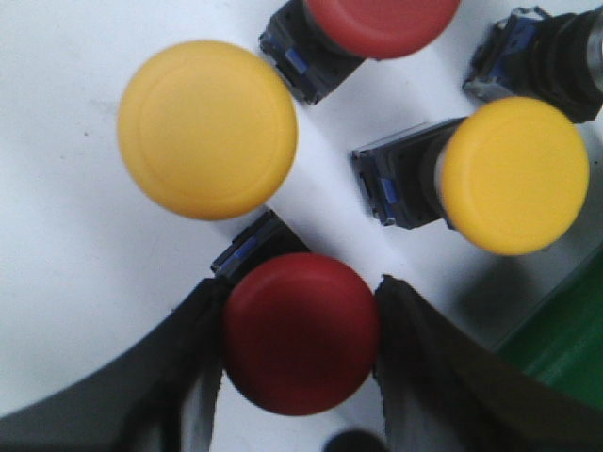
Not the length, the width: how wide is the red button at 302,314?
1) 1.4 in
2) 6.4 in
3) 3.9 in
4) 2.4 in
1) 1.4 in

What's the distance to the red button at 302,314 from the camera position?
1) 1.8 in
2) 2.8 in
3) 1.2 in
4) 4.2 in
4) 4.2 in

